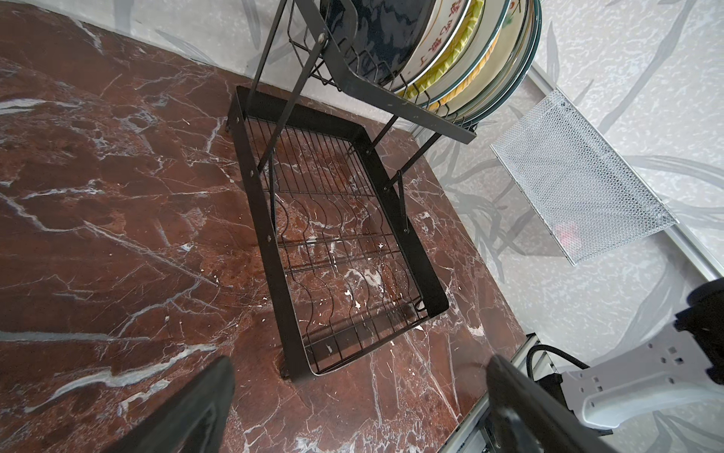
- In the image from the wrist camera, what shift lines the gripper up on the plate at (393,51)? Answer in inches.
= right 1.4, then up 4.8
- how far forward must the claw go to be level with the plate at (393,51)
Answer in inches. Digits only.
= 10.1
